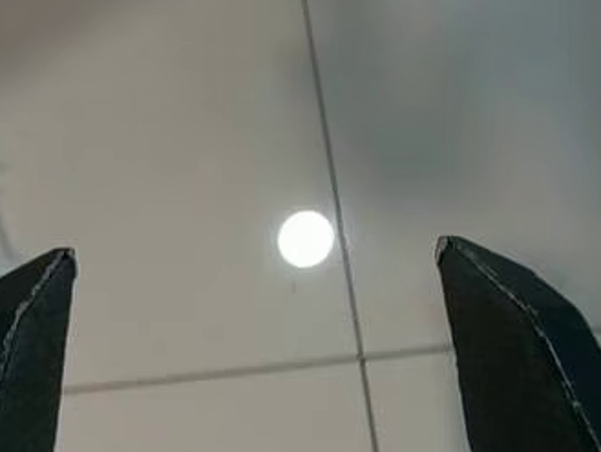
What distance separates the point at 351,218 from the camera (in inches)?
28.21

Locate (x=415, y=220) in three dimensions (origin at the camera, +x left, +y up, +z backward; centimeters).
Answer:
(-10.4, 0.6, -71.2)

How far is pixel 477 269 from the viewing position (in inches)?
4.18

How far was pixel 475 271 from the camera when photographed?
10.7 cm

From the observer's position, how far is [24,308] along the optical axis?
0.293ft

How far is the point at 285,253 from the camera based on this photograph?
71.4 centimetres

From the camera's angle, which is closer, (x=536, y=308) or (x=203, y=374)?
(x=536, y=308)

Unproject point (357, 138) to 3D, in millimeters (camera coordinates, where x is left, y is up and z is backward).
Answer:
(-54, 86, -739)

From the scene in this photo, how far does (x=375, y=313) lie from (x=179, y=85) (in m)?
0.308

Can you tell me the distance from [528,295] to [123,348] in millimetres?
644

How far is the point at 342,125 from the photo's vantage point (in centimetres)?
74.4

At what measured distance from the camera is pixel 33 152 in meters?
0.762

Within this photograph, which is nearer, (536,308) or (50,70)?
(536,308)

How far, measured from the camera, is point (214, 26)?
78.7 cm

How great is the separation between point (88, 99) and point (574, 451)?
2.486 ft

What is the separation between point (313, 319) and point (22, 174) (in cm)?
33.7

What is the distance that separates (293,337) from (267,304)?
0.038m

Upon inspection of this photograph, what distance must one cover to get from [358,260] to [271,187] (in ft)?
0.361

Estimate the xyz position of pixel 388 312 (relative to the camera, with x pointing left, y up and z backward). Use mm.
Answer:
(-77, -76, -693)

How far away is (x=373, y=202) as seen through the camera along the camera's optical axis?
0.720 metres
